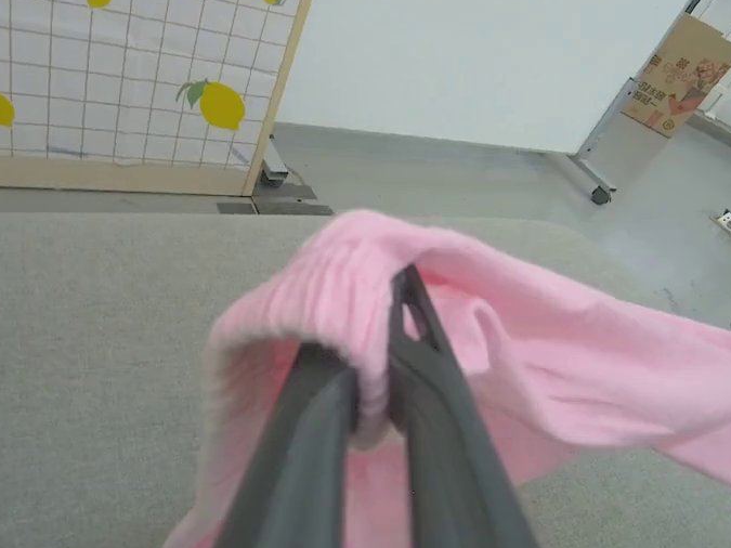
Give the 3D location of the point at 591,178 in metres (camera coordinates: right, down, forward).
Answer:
(0.728, -0.313, 1.698)

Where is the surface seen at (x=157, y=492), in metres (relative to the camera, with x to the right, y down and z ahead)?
(-0.108, 0.112, 0.276)

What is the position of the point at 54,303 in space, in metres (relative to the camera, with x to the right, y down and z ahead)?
(-0.197, 0.018, 0.329)

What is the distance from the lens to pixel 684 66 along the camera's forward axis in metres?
2.35

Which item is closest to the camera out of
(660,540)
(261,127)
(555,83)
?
(660,540)

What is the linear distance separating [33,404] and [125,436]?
5.2cm

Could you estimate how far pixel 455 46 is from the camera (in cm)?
118.4

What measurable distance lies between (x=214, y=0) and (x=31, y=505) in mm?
707

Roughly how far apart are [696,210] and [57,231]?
2165 millimetres

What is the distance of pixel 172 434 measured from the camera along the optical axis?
11.80 inches

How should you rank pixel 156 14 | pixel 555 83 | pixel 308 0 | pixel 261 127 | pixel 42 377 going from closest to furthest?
pixel 42 377
pixel 156 14
pixel 308 0
pixel 261 127
pixel 555 83

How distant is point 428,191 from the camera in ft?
4.38

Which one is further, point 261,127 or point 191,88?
point 261,127

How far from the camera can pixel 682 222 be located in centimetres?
183.9

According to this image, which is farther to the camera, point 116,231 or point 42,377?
point 116,231

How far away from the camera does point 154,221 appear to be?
419mm

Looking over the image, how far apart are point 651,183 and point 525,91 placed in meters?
0.90

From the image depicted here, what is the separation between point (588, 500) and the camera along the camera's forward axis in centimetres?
38.9

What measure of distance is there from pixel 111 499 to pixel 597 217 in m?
1.62

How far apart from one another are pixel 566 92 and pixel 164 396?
146.0cm

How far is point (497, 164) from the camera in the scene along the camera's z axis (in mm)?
1618

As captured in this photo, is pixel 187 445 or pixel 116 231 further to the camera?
pixel 116 231

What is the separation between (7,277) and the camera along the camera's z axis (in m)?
0.33
